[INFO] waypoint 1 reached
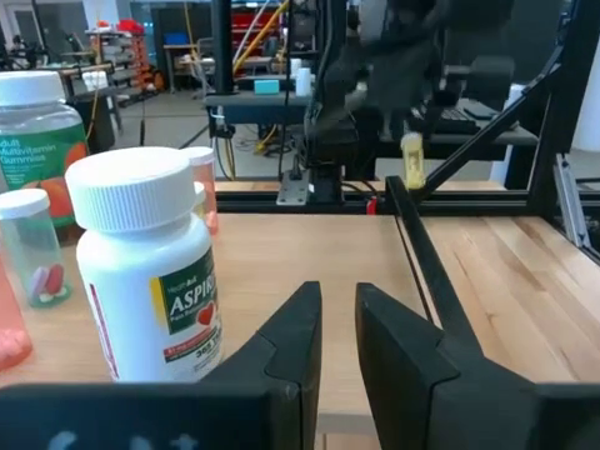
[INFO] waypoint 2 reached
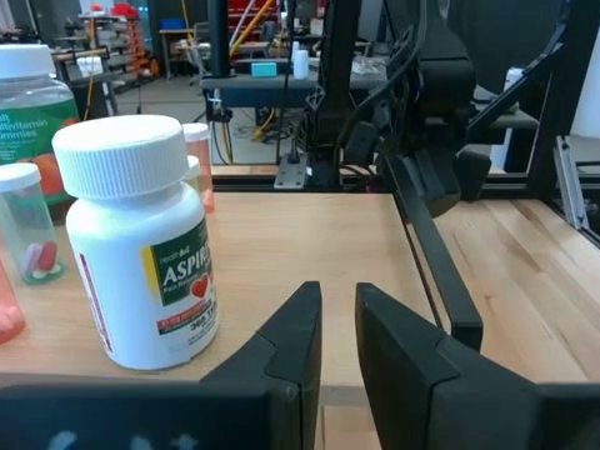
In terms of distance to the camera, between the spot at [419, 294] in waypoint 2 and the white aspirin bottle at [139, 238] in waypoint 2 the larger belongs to the spot at [419, 294] in waypoint 2.
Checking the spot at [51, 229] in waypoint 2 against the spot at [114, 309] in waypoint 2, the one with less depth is the spot at [114, 309] in waypoint 2.
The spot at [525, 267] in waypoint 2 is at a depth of 48.7 cm.
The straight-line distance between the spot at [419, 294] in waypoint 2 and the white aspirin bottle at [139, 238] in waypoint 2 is 13.8 cm.
